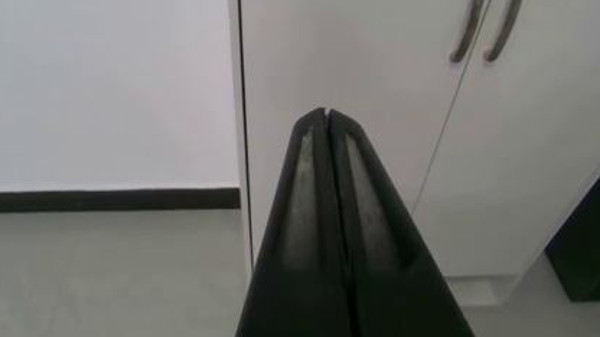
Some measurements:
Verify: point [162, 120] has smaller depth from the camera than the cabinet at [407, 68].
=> No
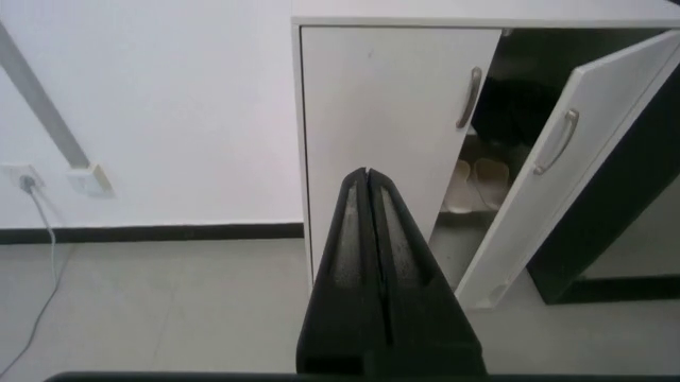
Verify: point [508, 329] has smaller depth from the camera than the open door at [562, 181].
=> No
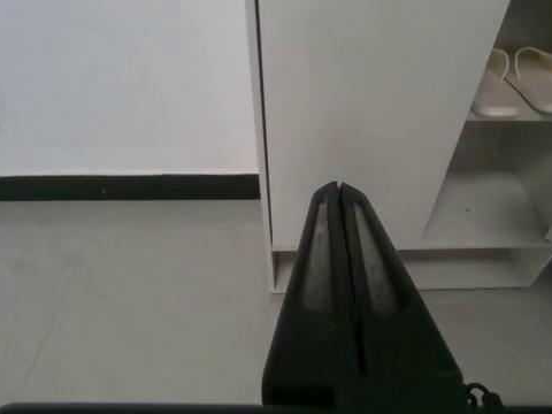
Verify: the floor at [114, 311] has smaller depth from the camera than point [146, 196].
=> Yes
